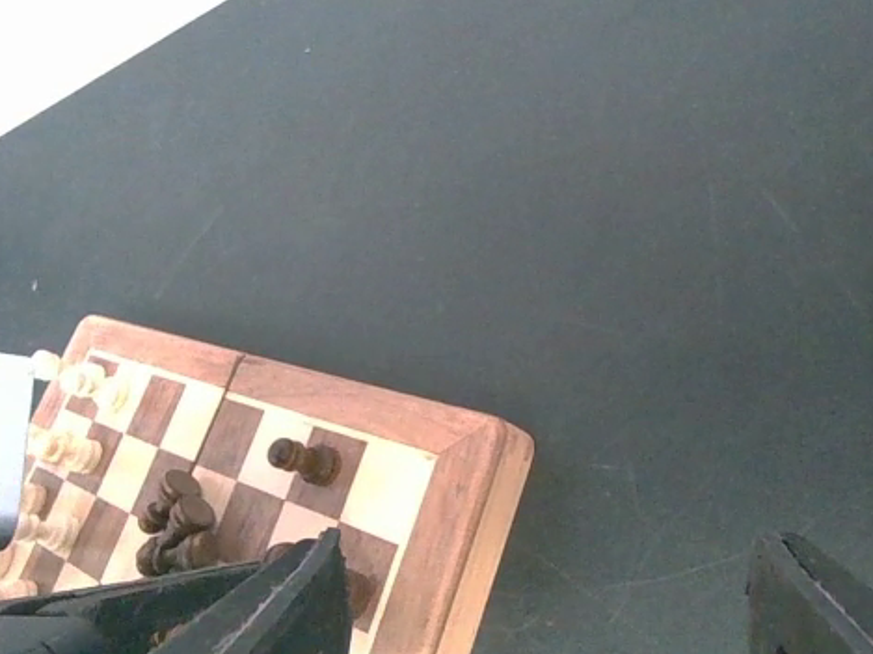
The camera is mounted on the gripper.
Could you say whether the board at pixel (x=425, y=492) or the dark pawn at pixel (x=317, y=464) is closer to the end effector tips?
The board.
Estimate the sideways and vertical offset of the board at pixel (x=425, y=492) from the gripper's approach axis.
Left 4.1 cm, then down 9.4 cm.
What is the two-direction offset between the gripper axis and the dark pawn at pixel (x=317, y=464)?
Left 8.3 cm, then down 9.4 cm.
